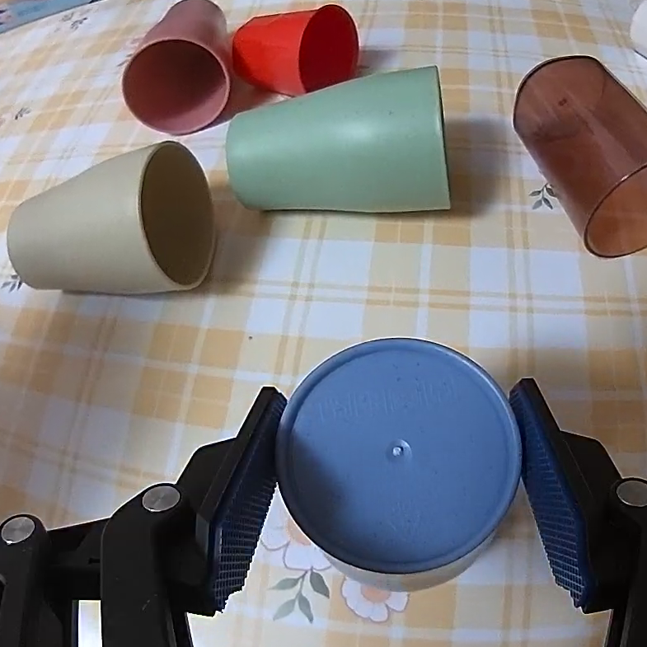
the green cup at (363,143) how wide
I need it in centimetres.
5.9 centimeters

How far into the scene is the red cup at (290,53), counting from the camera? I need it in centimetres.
27.7 centimeters

